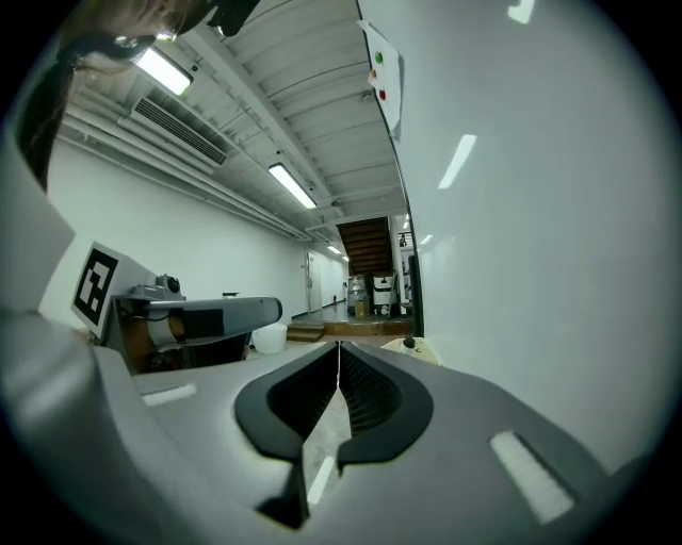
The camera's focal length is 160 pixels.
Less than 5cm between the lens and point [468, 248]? no
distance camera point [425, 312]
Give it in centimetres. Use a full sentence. Point [425, 312] lies at roughly 27.1cm from the camera.
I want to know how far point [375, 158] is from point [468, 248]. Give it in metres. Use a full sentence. In the real scene, point [375, 158] and point [468, 248] are separated by 2.413m, point to point.
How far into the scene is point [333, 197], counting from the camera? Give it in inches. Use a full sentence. The distance from the camera to point [333, 197] is 100.0in.
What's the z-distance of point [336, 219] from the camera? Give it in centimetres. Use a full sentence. Point [336, 219] has a depth from the camera of 352.1cm.
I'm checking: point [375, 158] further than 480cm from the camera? no
